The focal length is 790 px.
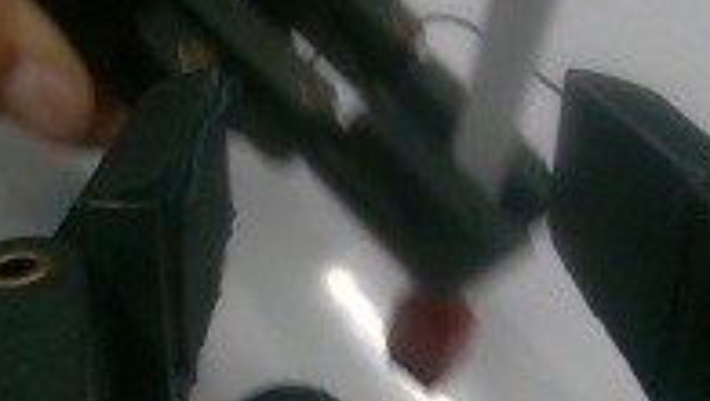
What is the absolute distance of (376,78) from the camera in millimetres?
166

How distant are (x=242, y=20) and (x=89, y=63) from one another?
3.1 cm

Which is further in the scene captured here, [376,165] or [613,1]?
[613,1]

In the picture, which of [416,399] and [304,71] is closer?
[304,71]

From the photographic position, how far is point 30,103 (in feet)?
0.47

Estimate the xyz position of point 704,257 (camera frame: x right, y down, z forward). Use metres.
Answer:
(0.032, 0.005, 0.074)

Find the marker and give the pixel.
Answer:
(507,38)

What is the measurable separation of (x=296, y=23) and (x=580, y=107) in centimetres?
9.5

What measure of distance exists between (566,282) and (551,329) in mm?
20

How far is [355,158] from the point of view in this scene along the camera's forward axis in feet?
0.47

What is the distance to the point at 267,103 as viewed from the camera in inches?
5.60

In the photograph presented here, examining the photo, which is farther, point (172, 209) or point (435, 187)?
point (435, 187)

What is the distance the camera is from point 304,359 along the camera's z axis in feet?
0.76

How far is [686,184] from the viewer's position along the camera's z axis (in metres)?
0.07

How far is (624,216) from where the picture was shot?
8.6 cm

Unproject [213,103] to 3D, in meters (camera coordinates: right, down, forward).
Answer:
(-0.016, -0.011, 0.088)

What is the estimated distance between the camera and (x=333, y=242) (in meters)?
0.26

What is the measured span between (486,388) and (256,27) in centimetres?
13.2
